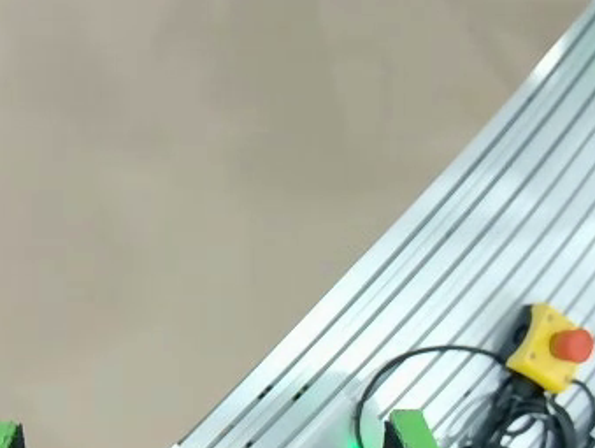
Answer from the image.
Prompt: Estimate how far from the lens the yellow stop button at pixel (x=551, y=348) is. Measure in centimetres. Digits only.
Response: 67

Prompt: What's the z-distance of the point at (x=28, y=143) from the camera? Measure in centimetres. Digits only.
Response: 53

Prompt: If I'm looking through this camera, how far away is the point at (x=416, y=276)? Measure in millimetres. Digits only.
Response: 717

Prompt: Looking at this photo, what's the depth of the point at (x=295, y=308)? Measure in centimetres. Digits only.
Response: 56

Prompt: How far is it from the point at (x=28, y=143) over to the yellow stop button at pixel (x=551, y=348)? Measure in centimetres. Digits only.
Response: 58

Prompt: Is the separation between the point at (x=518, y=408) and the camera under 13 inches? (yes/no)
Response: no

